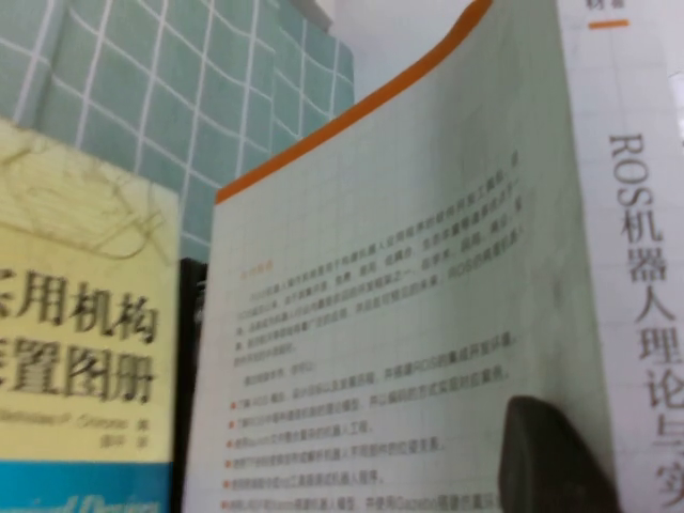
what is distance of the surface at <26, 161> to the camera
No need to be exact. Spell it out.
Twenty-one centimetres.
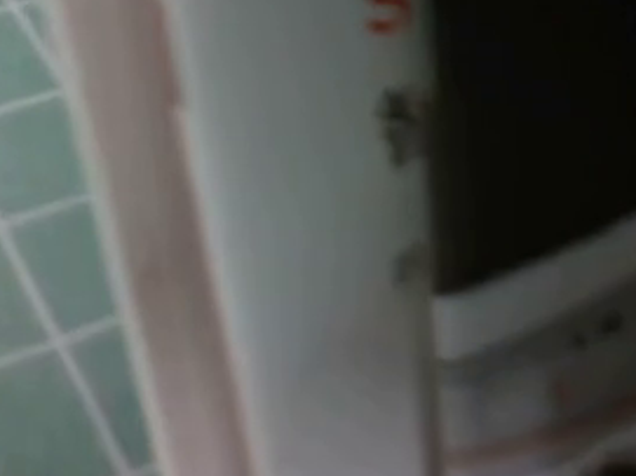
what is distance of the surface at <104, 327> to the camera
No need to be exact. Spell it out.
Thirty-six centimetres.
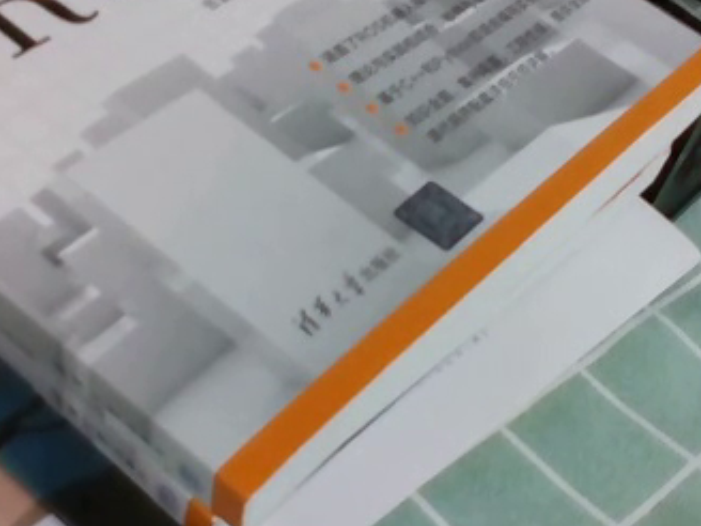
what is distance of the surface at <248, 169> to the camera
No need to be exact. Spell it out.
Twenty-eight centimetres.
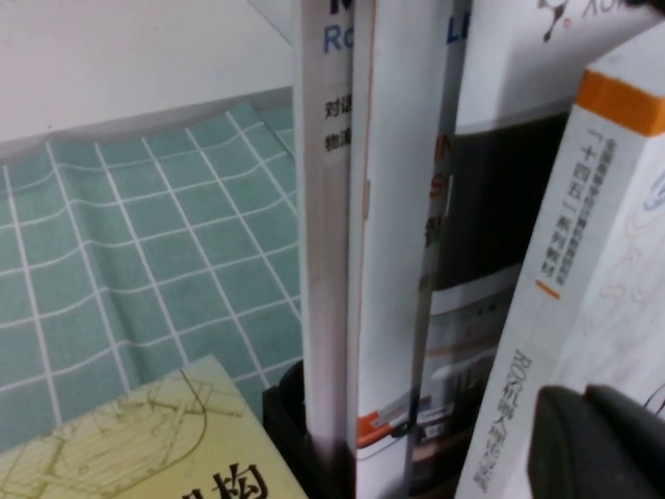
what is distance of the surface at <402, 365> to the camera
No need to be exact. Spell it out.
Twenty centimetres.
